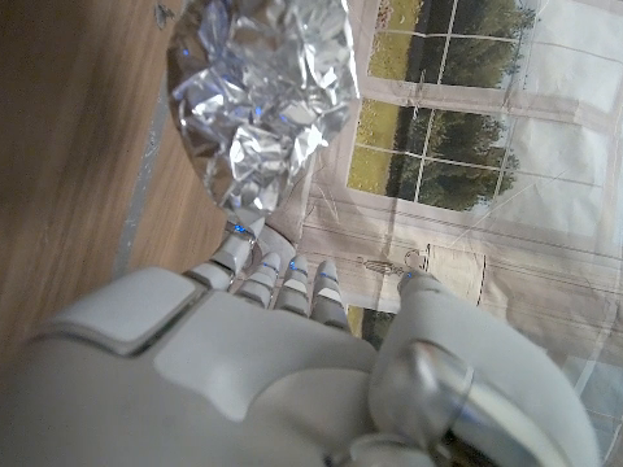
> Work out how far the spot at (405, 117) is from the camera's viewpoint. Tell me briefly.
511 millimetres.
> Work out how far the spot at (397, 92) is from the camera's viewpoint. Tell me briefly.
514 millimetres.
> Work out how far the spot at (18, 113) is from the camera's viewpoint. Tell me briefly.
129 millimetres.
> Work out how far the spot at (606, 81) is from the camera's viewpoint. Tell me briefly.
474 millimetres.
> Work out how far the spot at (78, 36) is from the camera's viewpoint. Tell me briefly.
150 millimetres.
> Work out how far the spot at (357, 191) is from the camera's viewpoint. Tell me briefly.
507 millimetres.
